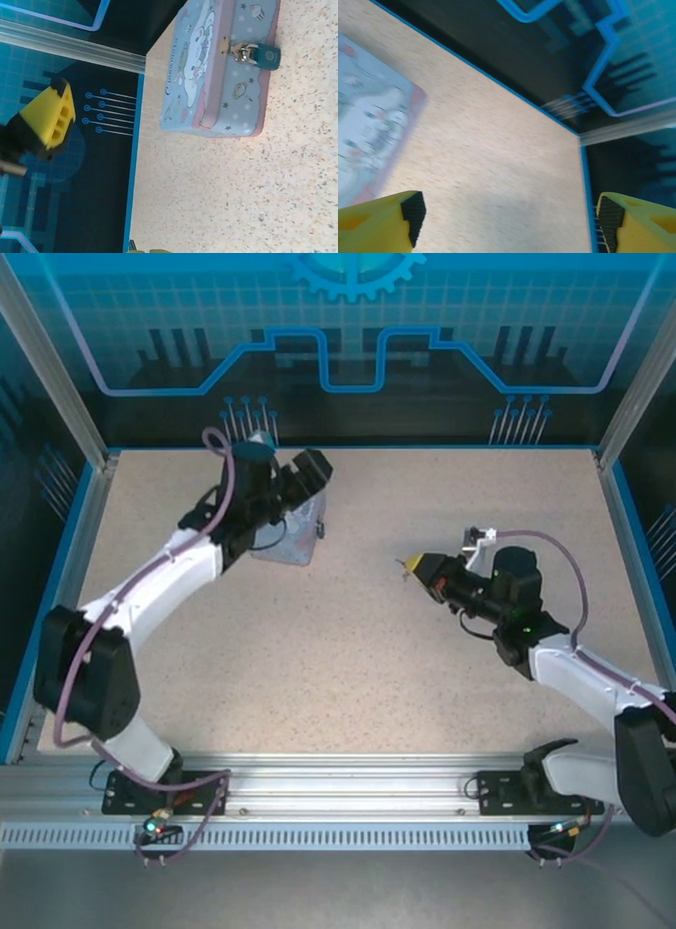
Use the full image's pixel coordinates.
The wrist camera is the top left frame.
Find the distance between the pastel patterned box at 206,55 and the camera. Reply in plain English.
Looks like 0.344 m.
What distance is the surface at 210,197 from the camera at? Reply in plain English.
Looks like 0.422 m.
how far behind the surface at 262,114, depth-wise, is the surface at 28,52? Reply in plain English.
The surface at 28,52 is farther by 0.447 m.
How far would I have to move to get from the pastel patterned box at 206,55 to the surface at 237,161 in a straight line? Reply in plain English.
About 0.134 m apart.
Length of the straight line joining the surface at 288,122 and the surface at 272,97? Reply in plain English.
About 0.040 m, straight-line.
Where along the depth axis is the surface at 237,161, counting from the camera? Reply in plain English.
Approximately 0.383 m.
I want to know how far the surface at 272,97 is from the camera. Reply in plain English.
The camera is 0.348 m from the surface at 272,97.
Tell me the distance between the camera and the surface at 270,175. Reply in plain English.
Approximately 0.326 m.
